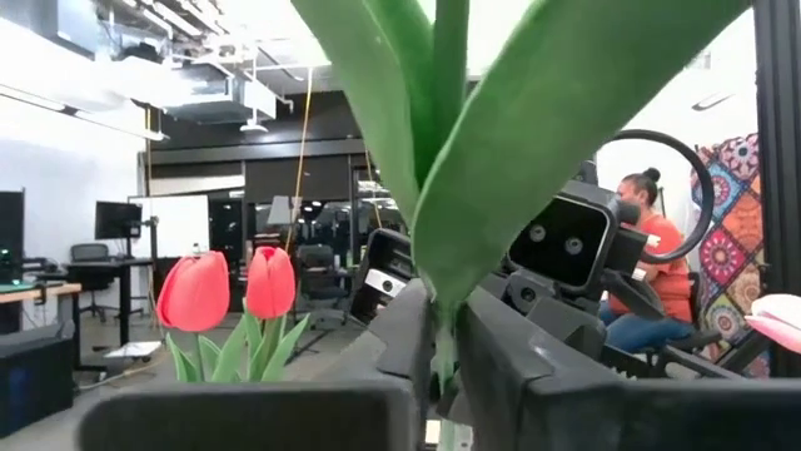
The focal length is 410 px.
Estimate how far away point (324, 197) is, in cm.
482.7
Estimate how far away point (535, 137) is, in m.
0.066
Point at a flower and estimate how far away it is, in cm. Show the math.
Location: (195, 292)
Edges: (193, 258), (193, 331)
Size in the image = 331 - 258 = 73 px
True size ≈ 4.0 cm
Distance from the camera = focal length * true size / size in the image = 410 * 4.0 / 73 = 22.5 cm
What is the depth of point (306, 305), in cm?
432.4
